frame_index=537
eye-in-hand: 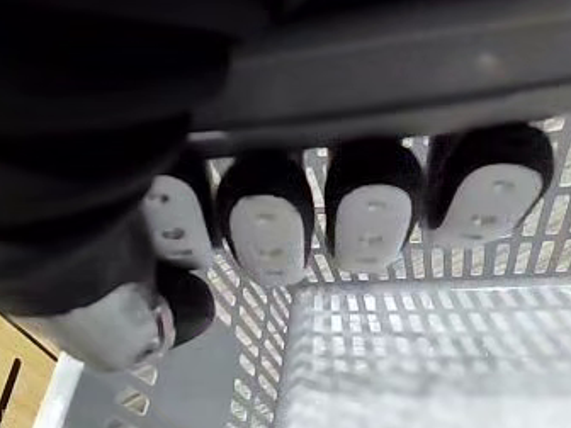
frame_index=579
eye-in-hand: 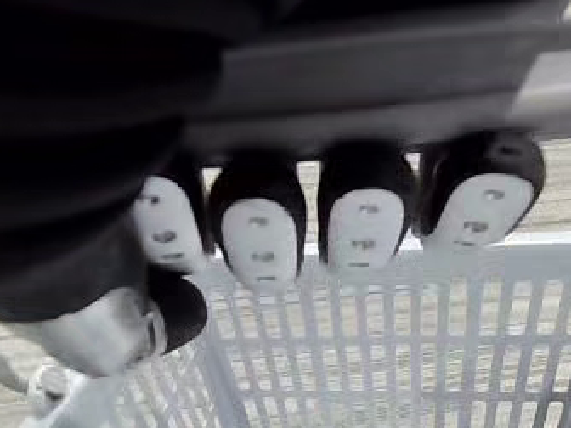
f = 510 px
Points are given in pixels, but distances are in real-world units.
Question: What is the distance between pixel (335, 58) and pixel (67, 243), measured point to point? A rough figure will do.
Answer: 0.04 metres

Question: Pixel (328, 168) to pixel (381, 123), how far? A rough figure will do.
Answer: 0.01 metres

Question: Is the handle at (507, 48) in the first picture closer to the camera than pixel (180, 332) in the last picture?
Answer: yes

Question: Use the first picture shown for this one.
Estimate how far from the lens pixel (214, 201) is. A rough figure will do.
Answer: 0.09 metres

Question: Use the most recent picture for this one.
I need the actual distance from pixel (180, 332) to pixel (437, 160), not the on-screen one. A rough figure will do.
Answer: 0.06 metres

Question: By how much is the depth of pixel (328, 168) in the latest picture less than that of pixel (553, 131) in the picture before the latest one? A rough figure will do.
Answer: 0.18 metres

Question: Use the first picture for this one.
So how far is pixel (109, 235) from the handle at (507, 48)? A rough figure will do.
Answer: 0.06 metres

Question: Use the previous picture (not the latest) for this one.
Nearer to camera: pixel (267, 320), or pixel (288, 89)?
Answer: pixel (288, 89)

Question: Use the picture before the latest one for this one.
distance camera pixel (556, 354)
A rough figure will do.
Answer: 0.32 metres

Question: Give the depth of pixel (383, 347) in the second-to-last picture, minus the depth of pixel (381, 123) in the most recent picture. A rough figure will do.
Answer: 0.27 metres

